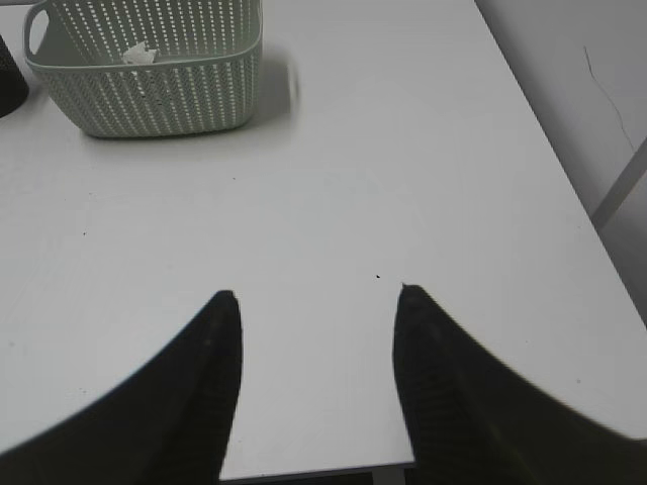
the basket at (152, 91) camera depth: 0.429 m
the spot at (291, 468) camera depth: 0.305 m
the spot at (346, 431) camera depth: 0.318 m
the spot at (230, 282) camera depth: 0.385 m
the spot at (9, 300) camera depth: 0.377 m
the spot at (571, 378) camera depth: 0.339 m
